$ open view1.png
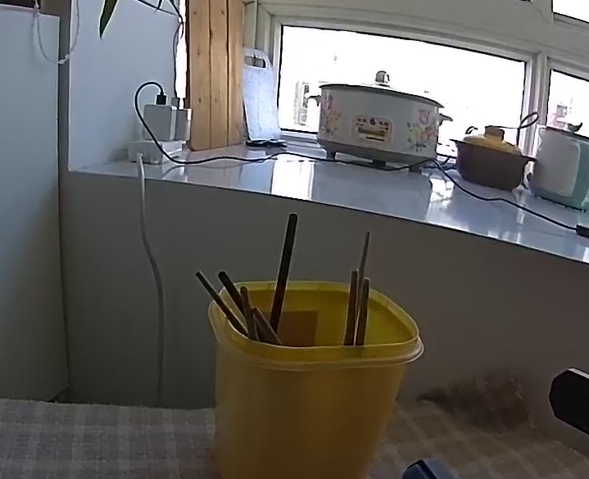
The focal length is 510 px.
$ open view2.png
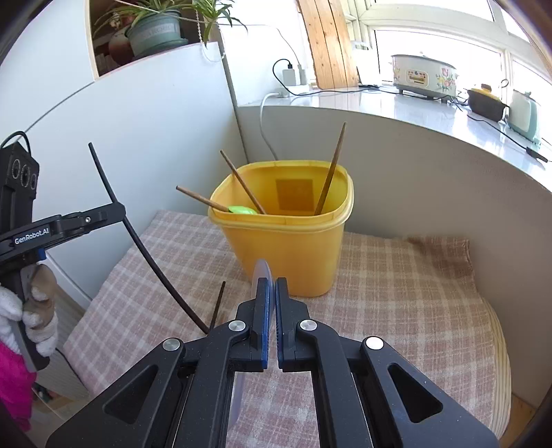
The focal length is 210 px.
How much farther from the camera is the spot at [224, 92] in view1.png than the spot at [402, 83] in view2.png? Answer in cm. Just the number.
50.1

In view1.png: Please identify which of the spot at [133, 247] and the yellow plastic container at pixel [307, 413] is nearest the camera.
yellow plastic container at pixel [307, 413]

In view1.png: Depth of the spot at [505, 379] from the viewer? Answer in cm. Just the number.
49.1

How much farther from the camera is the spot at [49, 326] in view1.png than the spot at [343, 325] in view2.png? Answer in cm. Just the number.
37.2

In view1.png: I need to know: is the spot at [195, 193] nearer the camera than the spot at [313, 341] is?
no

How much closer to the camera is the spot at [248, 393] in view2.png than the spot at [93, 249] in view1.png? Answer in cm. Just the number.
41.2

